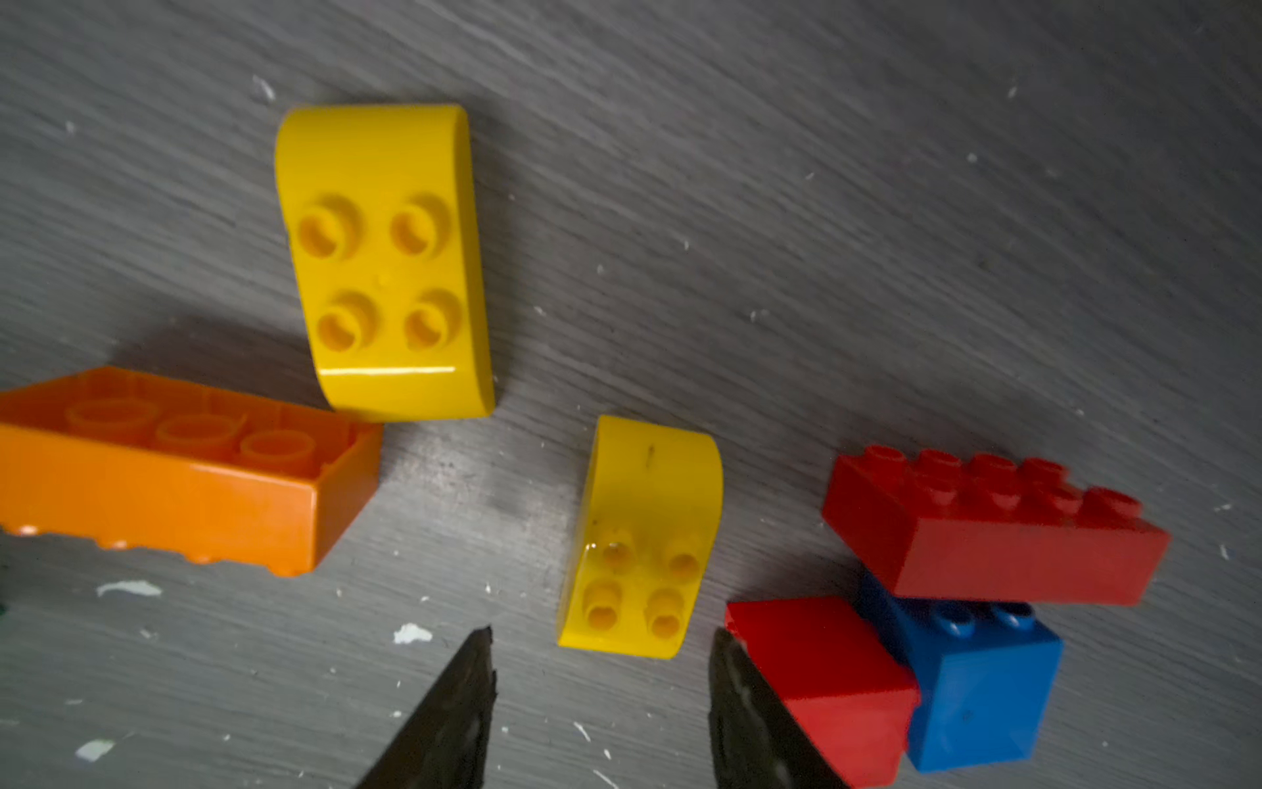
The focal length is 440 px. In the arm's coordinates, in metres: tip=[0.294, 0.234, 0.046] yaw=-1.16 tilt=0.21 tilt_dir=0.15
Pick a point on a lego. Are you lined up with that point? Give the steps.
Lego: at (642, 540)
Spot straight below the gripper: (609, 605)
Offset right in the picture ≈ 0.008 m
Offset up in the picture ≈ 0.015 m
Picture right, in the arm's axes = (cos(yaw), sin(yaw)) = (cos(-1.16), sin(-1.16)) = (0.399, -0.917)
Picture up, in the arm's axes = (-sin(yaw), cos(yaw)) = (0.917, 0.399)
Move = offset right · picture right + offset up · picture up = 0.008 · (0.399, -0.917) + 0.015 · (0.917, 0.399) = (0.017, -0.001) m
Goal = tip + move = (0.294, 0.234) + (0.017, -0.001) = (0.311, 0.233) m
Distance to move = √(0.017² + (-0.001)²) = 0.017 m
Lined up (within 0.02 m)? 0.017 < 0.02, so yes
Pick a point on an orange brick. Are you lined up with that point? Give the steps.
Orange brick: at (156, 471)
Spot straight below the gripper: (609, 605)
Offset right in the picture ≈ -0.084 m
Offset up in the picture ≈ 0.040 m
Picture right, in the arm's axes = (cos(yaw), sin(yaw)) = (cos(-1.16), sin(-1.16)) = (0.399, -0.917)
Picture up, in the arm's axes = (-sin(yaw), cos(yaw)) = (0.917, 0.399)
Move = offset right · picture right + offset up · picture up = -0.084 · (0.399, -0.917) + 0.040 · (0.917, 0.399) = (0.003, 0.093) m
Goal = tip + move = (0.294, 0.234) + (0.003, 0.093) = (0.297, 0.327) m
Distance to move = √(0.003² + 0.093²) = 0.093 m
Lined up (within 0.02 m)? 0.093 ≥ 0.02, so no
